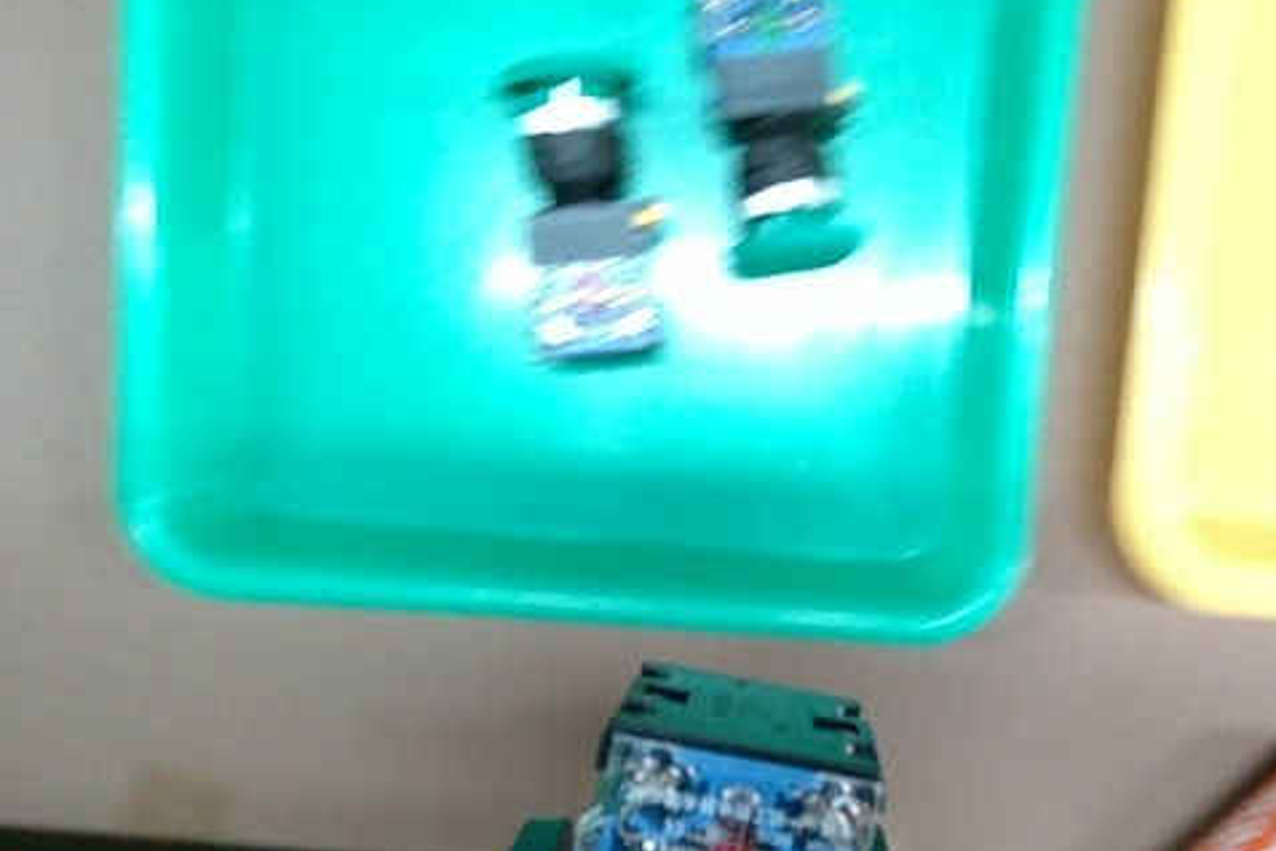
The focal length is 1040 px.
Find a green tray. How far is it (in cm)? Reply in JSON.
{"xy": [351, 434], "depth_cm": 30.5}
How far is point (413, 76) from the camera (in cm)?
29.4
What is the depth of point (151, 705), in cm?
31.2
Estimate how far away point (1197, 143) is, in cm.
28.3
